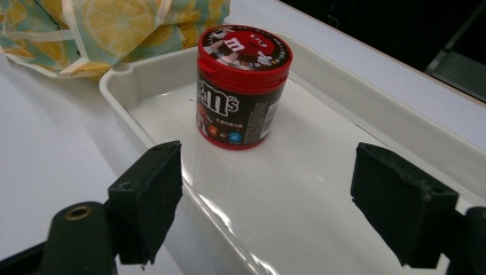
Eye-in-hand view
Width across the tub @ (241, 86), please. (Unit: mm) I'd say 59 mm.
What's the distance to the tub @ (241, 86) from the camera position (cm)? 15.5 cm.
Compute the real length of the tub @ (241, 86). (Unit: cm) 9.1 cm, roughly.
